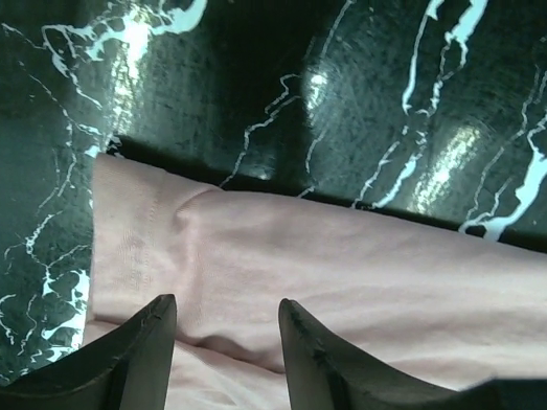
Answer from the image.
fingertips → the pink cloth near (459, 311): 12 centimeters
